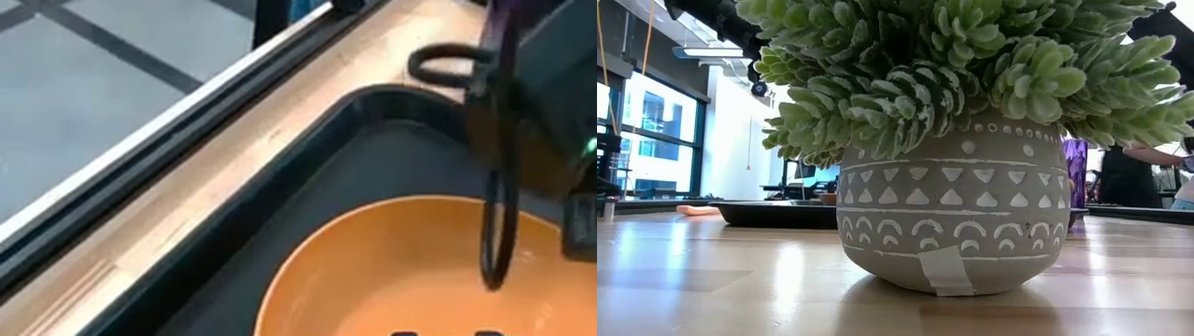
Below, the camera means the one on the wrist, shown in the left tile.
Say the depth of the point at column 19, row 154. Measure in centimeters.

167.6

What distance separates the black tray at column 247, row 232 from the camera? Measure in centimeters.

42.8

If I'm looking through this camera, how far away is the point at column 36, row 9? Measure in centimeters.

213.2

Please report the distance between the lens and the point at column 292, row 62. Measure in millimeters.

565

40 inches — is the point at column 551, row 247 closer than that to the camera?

yes

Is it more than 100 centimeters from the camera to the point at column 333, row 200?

no

